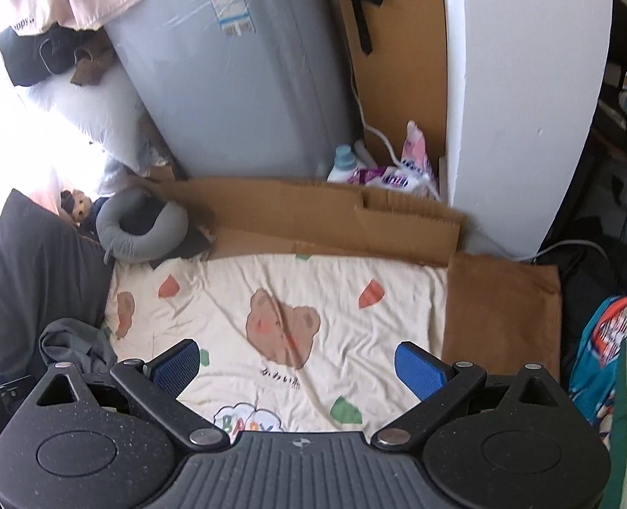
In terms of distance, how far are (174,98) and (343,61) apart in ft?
1.525

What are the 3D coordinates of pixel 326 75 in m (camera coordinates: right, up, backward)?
(0.034, 0.445, -0.712)

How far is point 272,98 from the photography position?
0.631 m

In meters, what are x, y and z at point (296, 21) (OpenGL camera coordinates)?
(-0.033, 0.491, -0.547)

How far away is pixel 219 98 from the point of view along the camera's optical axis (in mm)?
657

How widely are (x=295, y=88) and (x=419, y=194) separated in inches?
13.93

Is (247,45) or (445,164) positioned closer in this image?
(247,45)

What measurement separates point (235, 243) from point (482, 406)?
963 mm

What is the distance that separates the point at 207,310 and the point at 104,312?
0.376 meters

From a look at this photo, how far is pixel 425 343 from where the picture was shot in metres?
0.652

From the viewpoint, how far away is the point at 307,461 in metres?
0.049

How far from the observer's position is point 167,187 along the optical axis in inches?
36.45

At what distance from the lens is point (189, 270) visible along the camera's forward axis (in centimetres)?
89.9

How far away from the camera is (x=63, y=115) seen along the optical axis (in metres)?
0.661

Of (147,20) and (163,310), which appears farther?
(163,310)

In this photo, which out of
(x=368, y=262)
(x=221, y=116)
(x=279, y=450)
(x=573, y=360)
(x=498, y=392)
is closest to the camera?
(x=279, y=450)

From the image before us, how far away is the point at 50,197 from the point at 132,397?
3.404 ft

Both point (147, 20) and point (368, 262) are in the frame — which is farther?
point (368, 262)

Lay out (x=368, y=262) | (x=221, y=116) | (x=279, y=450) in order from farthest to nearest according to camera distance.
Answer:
1. (x=368, y=262)
2. (x=221, y=116)
3. (x=279, y=450)

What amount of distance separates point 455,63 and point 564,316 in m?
0.575

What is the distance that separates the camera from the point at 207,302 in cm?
85.1

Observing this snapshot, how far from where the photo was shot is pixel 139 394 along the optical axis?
0.067 metres

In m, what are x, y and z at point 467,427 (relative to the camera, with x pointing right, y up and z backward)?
(0.033, -0.036, -0.056)
